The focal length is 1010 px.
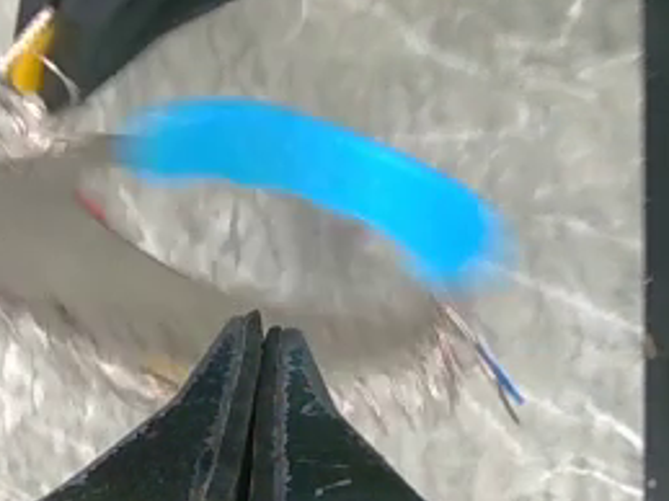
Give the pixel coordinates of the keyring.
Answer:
(16, 251)

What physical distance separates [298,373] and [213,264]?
396 mm

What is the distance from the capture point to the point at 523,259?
1.627 feet

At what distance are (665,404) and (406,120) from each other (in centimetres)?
18.6

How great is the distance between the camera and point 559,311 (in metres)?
0.489

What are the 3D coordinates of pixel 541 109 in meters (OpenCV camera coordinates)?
(0.104, -0.071, 0.512)

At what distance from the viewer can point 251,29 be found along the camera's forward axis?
541mm

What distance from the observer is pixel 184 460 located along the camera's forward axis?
93 mm

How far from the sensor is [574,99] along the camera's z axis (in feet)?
1.678

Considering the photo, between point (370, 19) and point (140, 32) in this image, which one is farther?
point (370, 19)

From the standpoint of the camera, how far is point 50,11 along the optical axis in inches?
7.85

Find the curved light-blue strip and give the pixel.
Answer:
(313, 169)

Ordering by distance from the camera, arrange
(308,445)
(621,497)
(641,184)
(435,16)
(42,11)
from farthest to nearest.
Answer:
(435,16) > (641,184) > (621,497) > (42,11) > (308,445)

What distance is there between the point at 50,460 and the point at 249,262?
14.0 centimetres

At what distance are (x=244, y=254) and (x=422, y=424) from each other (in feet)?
0.403

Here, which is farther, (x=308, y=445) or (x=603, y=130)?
(x=603, y=130)

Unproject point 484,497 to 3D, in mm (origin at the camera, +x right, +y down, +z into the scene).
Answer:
(69, 114, 474)

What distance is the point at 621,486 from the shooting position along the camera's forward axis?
0.468 m

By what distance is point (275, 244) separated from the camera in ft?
1.682
